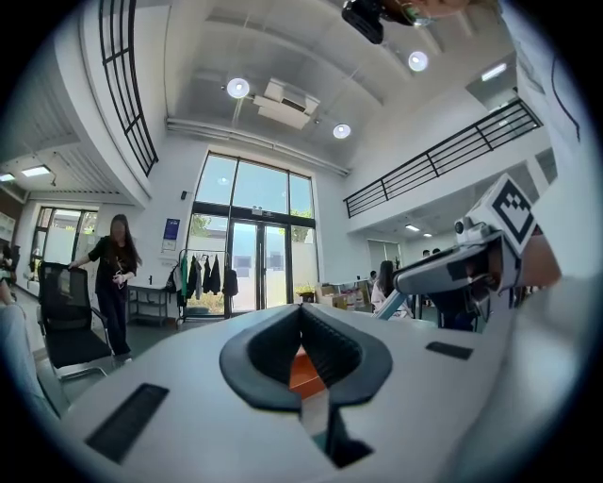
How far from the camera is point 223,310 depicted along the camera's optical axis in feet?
9.12

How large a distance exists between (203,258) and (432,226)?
7867mm

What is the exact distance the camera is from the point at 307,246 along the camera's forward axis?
4.18m

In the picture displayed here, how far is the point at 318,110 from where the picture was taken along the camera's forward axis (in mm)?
3572

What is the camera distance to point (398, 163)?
335.6 centimetres

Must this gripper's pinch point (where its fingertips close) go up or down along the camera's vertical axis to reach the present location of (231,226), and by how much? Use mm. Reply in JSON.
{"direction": "up", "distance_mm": 312}

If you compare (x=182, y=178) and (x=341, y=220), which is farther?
(x=341, y=220)

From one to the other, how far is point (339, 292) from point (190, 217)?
4022mm

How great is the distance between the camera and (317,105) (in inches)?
114.05

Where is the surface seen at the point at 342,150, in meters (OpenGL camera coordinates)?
(1.731, 3.555, -5.156)

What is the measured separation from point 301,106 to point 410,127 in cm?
316.6

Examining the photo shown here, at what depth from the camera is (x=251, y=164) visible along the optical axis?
12.961ft

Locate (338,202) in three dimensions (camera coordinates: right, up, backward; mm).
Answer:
(1392, 1268, -4948)

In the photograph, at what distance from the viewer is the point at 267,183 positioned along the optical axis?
4.06m

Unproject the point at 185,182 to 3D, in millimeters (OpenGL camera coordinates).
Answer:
(-2655, 1270, -2641)

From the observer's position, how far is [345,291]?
11.461ft

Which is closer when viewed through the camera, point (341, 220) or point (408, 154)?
point (408, 154)

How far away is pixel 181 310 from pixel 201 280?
0.82 m

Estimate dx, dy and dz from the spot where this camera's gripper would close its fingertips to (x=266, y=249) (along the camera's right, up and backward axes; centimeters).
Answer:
(-88.4, -25.9, -349.7)

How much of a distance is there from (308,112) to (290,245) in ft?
12.24

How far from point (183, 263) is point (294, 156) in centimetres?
414.8

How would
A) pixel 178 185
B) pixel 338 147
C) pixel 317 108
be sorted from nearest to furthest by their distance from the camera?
pixel 178 185, pixel 317 108, pixel 338 147

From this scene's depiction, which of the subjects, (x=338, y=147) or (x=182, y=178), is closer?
(x=182, y=178)

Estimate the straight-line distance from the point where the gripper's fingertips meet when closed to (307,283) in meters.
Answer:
3.96

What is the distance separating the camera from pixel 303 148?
4.50 metres

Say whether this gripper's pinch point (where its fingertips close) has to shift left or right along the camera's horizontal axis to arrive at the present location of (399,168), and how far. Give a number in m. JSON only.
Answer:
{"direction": "right", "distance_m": 2.762}

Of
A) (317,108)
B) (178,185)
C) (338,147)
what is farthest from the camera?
(338,147)
